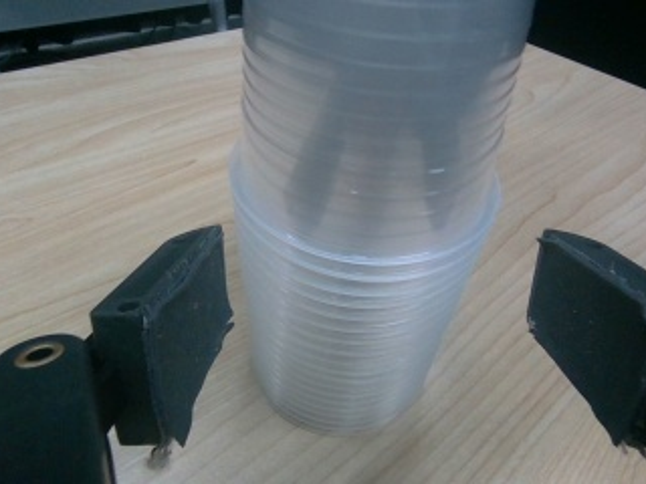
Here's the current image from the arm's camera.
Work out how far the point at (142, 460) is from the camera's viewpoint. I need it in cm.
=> 14.6 centimeters
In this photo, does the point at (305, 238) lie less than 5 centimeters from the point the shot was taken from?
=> No
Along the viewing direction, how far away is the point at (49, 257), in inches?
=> 8.4 inches
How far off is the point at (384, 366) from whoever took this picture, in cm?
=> 12.8 centimeters
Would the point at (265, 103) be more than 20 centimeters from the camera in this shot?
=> No
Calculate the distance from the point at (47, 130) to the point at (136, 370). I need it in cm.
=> 28.8 centimeters
